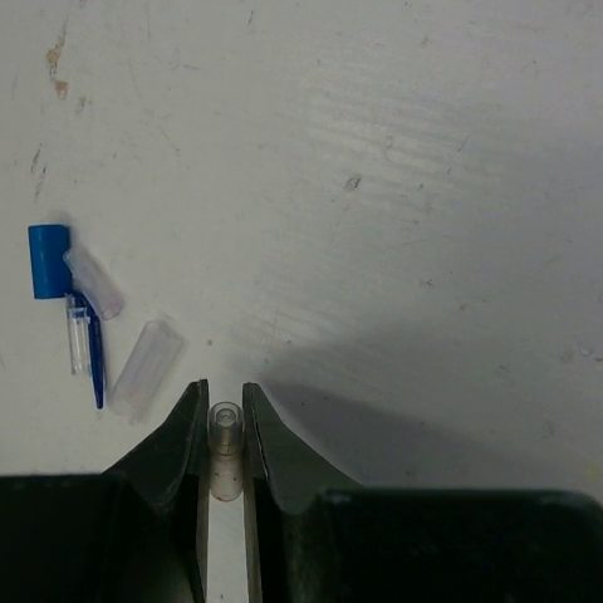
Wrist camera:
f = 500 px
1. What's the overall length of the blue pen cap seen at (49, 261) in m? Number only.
0.03
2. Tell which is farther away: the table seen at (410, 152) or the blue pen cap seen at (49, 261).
blue pen cap
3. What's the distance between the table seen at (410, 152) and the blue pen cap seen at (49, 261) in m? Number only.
0.14
